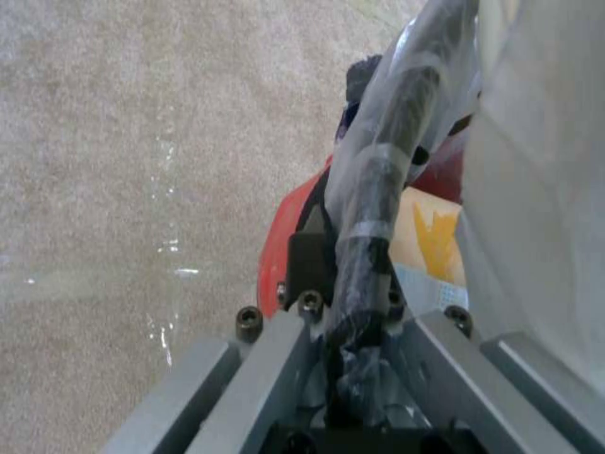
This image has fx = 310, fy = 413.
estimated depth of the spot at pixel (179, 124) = 46.5 cm.
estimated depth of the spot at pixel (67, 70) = 41.3 cm.
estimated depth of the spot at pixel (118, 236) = 38.0 cm.
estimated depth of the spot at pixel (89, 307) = 34.6 cm.
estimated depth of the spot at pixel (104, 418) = 32.3 cm.
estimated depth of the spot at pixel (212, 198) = 45.2 cm.
